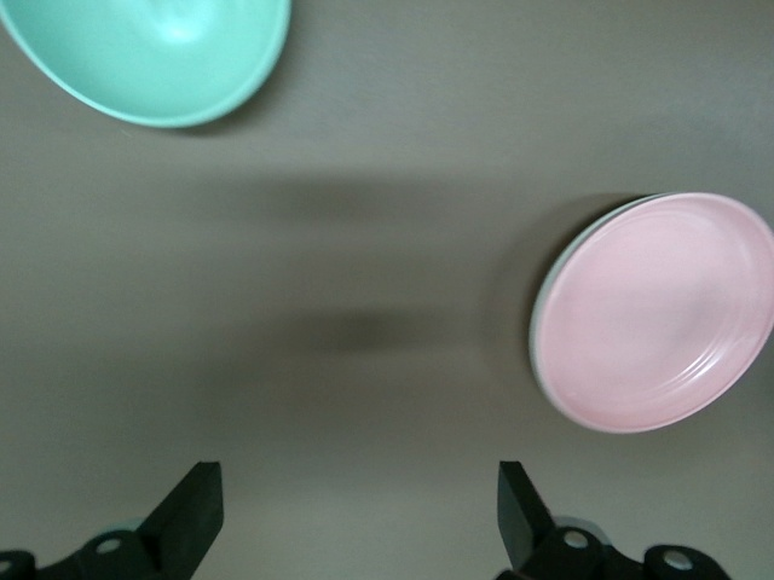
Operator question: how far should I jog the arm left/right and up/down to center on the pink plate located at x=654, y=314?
Right by 22.1 centimeters, up by 2.8 centimeters
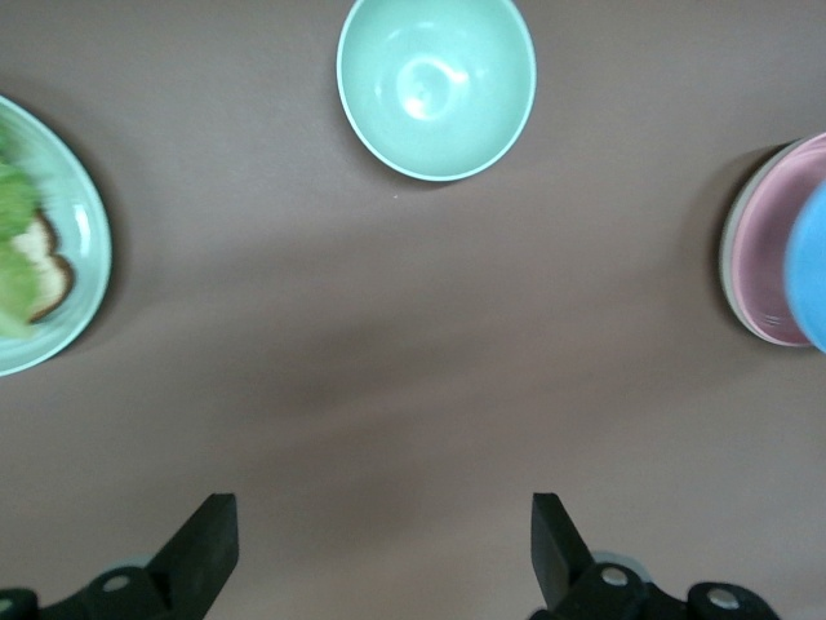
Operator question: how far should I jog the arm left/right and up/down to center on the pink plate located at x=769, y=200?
Right by 32.0 centimeters, up by 13.9 centimeters
